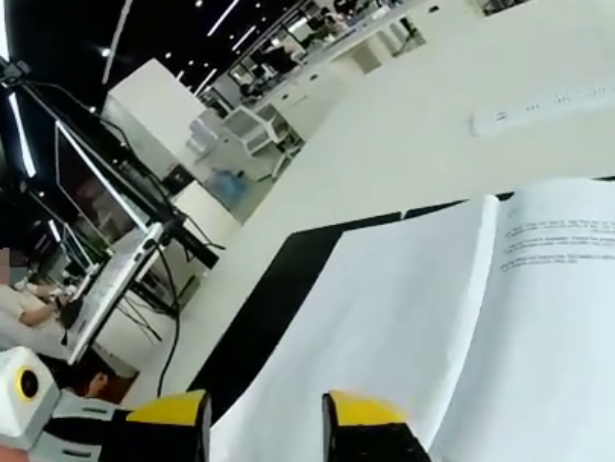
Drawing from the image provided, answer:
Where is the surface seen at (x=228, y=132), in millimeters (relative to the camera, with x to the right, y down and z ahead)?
(-833, -1084, 3316)

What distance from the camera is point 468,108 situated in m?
0.369

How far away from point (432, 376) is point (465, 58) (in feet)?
1.924

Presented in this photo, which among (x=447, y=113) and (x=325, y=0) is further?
(x=325, y=0)

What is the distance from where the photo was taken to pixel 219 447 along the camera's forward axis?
0.726 feet

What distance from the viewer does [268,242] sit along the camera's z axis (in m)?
0.489

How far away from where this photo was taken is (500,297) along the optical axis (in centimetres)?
16.5

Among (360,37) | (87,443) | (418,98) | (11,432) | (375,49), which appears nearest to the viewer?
(11,432)

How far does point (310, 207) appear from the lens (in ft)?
1.561

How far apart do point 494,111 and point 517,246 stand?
0.758 ft

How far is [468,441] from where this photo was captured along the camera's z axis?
0.117 metres

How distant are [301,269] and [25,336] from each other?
1749 millimetres

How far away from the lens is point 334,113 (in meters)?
0.818

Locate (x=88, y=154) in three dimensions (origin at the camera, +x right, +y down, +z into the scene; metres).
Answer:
(-0.325, -0.125, 0.394)

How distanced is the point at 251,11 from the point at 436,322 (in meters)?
5.906

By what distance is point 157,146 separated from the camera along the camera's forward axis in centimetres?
391.7

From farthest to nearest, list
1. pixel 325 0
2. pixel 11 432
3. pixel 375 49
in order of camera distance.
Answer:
1. pixel 325 0
2. pixel 375 49
3. pixel 11 432

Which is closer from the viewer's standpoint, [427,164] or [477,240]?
[477,240]

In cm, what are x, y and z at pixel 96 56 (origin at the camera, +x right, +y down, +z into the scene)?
(-249.6, -227.0, 292.0)

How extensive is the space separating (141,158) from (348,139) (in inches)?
180.47

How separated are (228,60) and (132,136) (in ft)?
7.130

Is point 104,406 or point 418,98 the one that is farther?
point 418,98

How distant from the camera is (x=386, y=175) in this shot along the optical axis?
15.43 inches
